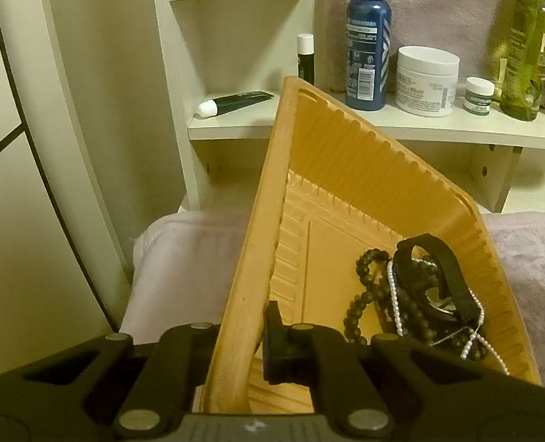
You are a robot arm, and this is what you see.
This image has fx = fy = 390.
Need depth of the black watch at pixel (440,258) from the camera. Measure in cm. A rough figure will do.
27

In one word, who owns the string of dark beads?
Unknown

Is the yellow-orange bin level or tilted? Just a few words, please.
Tilted to one side

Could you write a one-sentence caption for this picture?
A black gripper holds a tilted yellow-orange bin with beaded jewelry and a black-banded item inside, in front of a shelf of toiletries.

